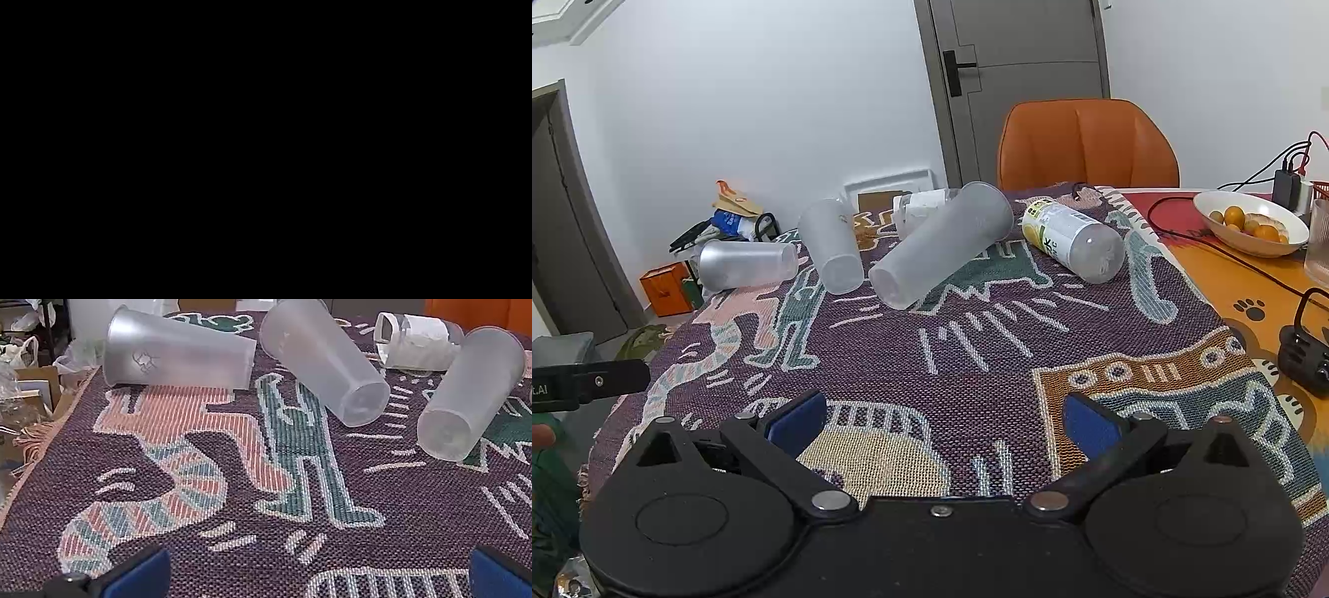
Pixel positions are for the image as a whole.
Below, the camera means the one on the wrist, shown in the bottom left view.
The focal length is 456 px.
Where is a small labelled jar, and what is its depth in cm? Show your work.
Location: (414, 333)
Edge pixels: (413, 371), (420, 316)
Size in the image = sqrt((420 - 413)**2 + (371 - 316)**2) = 55 px
Actual size ~ 6.6 cm
Distance from the camera = focal length * actual size / size in the image = 456 * 6.6 / 55 = 54.7 cm
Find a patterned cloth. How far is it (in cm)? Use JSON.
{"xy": [388, 511], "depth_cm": 33.8}
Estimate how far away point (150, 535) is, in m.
0.288
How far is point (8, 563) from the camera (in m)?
0.245
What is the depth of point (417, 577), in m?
0.288
